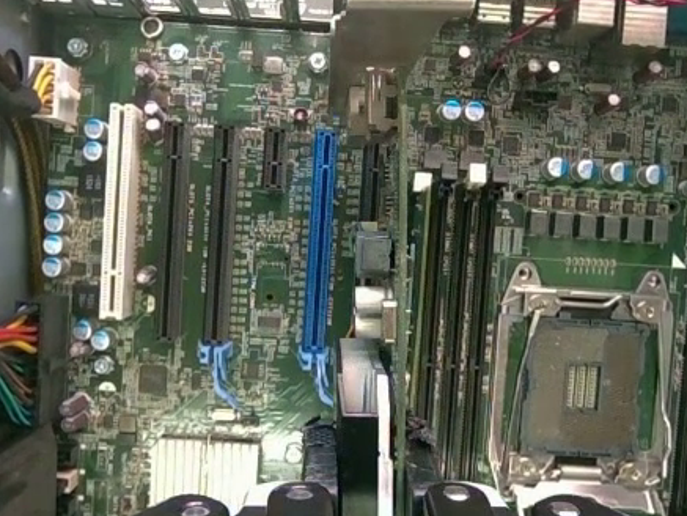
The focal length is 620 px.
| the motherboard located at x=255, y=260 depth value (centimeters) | 26.0 |
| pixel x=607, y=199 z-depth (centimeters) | 26.2 |
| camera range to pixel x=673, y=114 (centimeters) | 26.3 |
